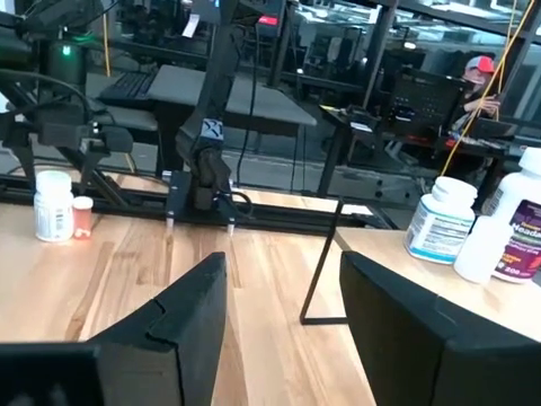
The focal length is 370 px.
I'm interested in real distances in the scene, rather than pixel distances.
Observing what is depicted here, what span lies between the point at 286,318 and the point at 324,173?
2.386 m

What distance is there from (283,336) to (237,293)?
0.090m

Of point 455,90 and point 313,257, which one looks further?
point 455,90

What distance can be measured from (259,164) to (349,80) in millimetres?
1228

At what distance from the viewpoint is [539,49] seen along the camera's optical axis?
342.5 centimetres

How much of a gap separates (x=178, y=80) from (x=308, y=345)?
3.248 ft

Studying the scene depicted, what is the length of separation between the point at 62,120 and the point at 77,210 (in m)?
0.134

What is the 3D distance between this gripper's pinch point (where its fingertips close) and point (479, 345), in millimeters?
59

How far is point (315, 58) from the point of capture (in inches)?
141.24

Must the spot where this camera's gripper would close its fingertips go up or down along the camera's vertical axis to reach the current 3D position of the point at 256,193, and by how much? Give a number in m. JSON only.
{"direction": "up", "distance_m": 0.040}

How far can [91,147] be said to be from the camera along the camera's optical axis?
0.492 m

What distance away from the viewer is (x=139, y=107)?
1030 millimetres

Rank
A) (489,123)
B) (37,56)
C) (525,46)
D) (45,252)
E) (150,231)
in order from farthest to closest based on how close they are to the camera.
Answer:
1. (525,46)
2. (489,123)
3. (150,231)
4. (45,252)
5. (37,56)

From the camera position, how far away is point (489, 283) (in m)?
0.368

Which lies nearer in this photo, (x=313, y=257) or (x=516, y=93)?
(x=313, y=257)

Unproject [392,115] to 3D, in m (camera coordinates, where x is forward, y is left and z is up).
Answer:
(2.284, -0.753, 0.539)

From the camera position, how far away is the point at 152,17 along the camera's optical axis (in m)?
3.042

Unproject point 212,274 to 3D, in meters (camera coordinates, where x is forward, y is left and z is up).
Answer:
(0.087, 0.014, -0.017)

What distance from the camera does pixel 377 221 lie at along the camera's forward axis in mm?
780

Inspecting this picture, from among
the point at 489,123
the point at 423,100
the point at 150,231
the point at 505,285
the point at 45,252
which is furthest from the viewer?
the point at 489,123

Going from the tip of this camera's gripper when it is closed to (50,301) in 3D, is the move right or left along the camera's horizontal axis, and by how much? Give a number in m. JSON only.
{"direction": "left", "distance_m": 0.260}

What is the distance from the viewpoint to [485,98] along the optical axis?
2506 millimetres

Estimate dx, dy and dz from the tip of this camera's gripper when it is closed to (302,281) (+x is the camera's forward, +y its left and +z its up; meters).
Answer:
(0.447, -0.042, -0.100)

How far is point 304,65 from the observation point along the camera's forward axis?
3.604m

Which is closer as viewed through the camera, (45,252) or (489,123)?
(45,252)

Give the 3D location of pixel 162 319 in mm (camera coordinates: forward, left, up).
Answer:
(64, 19, -21)

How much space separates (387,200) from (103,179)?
317.7 cm
